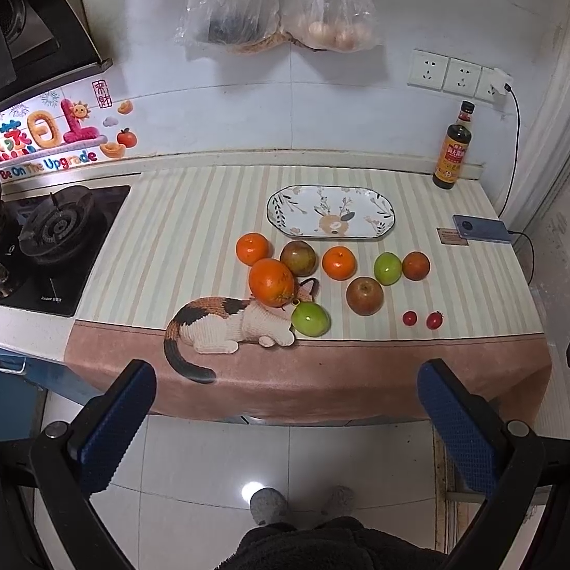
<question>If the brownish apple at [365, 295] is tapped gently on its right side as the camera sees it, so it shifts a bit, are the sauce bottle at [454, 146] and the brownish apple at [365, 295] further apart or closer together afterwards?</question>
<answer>further apart</answer>
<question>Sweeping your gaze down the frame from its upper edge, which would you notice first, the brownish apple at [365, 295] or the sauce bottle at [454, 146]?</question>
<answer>the sauce bottle</answer>
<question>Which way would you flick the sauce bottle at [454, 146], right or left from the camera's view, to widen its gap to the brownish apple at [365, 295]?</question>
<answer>right</answer>
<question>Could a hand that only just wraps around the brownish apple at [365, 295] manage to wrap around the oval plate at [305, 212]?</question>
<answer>no</answer>
